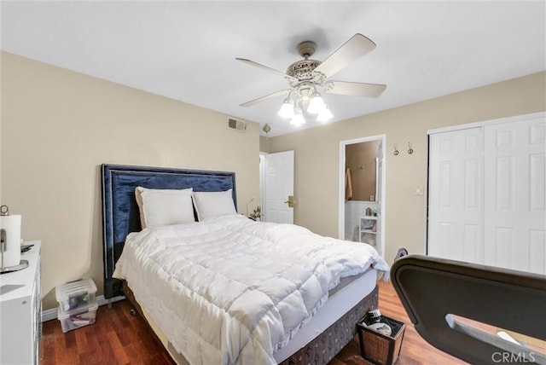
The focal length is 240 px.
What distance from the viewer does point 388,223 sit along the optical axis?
3.34 meters

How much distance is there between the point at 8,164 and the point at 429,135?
14.5ft

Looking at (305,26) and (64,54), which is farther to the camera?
(64,54)

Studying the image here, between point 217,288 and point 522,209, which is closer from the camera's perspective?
point 217,288

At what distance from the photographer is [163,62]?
2.18 metres

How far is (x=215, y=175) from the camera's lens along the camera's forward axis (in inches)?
135

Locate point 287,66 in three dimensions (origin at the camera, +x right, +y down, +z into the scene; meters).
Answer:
(0.14, -1.10, 2.23)

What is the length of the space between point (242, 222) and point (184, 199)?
0.73 m

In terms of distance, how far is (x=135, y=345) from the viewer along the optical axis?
6.05ft

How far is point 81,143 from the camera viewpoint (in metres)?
2.37

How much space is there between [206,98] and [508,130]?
3.44 m

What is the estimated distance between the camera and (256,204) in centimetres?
407

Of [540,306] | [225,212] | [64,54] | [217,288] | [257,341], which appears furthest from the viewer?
[225,212]

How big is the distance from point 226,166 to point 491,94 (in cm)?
339

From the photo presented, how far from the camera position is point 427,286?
51cm

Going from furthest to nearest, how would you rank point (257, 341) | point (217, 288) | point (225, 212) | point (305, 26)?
point (225, 212), point (305, 26), point (217, 288), point (257, 341)

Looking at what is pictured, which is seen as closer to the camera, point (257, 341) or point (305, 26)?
point (257, 341)

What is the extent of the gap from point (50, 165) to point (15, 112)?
497mm

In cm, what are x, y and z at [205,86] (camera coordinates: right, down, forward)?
(-77, -110, 269)

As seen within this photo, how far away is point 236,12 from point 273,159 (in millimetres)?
3367

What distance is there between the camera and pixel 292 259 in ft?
5.44

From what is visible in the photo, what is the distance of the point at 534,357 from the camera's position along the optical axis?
468 mm

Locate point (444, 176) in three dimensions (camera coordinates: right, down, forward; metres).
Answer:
(2.12, -0.07, 2.91)
